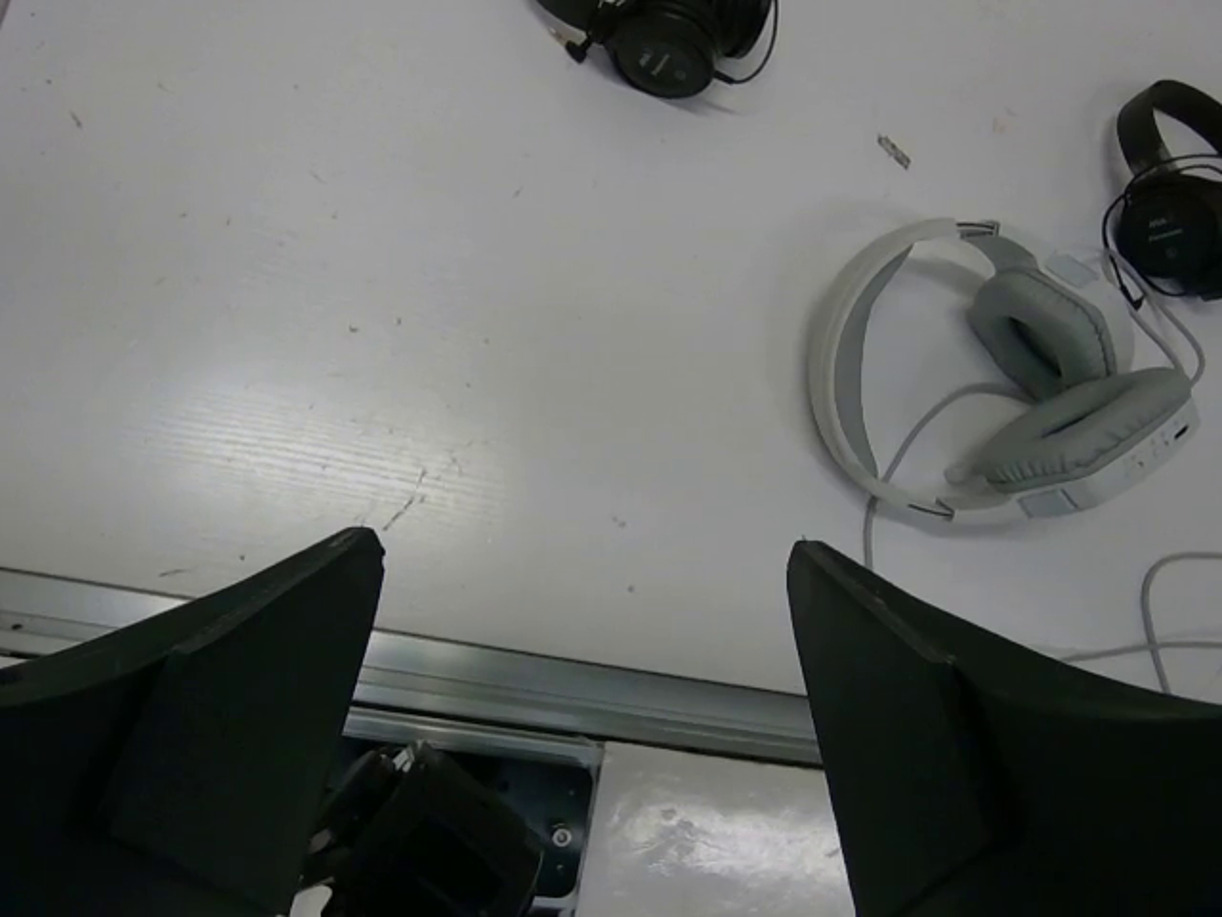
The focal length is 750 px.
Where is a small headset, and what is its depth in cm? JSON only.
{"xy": [1169, 224], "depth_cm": 53.8}
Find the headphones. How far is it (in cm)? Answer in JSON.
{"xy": [1054, 325], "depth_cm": 45.1}
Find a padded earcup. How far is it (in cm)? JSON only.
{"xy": [1079, 430], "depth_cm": 41.2}
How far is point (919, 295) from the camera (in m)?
0.525
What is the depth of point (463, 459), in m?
0.434
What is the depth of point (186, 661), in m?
0.083
